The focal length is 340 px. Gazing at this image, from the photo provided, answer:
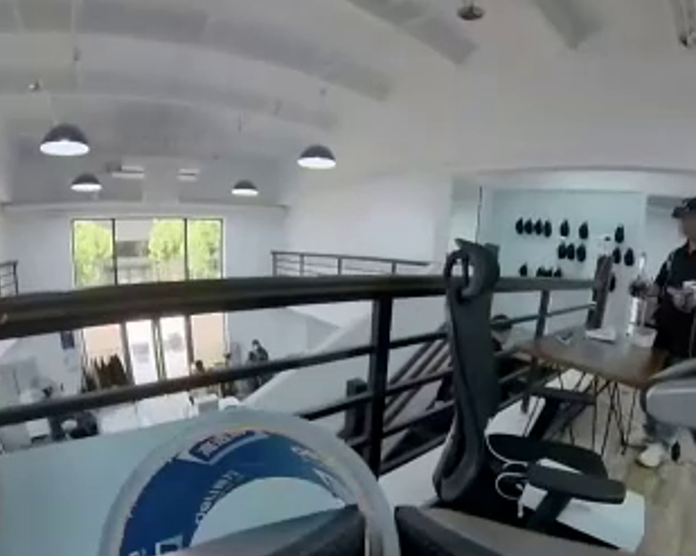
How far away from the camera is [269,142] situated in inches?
256.66

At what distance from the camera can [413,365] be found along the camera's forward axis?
129.29 inches

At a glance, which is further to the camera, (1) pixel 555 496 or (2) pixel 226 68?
(2) pixel 226 68

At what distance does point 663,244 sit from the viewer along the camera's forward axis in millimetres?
3868

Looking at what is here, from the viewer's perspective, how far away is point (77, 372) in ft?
18.298

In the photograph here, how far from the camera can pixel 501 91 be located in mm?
3782

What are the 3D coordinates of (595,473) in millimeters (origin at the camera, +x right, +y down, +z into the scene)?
(835, 625, 840)

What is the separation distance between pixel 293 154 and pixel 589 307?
6025 millimetres

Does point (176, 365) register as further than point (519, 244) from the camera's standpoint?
Yes

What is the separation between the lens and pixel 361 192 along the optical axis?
19.498ft

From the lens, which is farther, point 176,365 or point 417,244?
point 176,365

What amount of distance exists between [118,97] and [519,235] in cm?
645.9

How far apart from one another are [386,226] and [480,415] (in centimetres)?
485.7

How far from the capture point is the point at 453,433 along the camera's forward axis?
931 mm

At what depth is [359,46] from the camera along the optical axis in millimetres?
4090

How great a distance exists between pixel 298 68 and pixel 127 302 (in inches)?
183.02

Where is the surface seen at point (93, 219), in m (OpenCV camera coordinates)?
(-4.790, -1.279, 5.774)

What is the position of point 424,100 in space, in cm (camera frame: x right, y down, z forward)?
(105.4, -259.6, 471.1)

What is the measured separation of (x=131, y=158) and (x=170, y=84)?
1.883 m

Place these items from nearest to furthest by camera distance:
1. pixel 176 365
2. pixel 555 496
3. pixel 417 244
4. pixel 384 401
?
1. pixel 555 496
2. pixel 384 401
3. pixel 417 244
4. pixel 176 365

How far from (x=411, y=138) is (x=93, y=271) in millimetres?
6159

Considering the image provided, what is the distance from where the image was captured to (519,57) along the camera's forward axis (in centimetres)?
355.2

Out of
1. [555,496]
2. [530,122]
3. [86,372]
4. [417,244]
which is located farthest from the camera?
[86,372]
